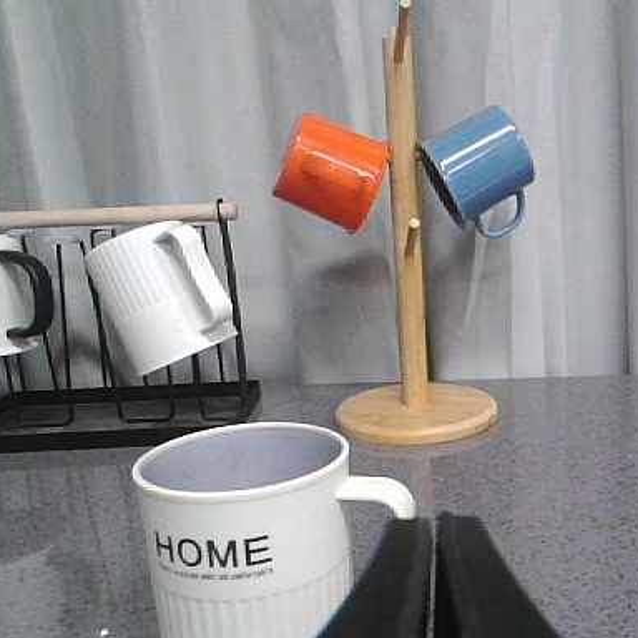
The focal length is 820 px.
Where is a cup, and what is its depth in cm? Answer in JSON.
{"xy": [241, 499], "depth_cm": 28.4}
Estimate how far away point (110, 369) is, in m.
0.746
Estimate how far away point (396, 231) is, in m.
0.645
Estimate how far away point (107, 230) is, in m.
0.688
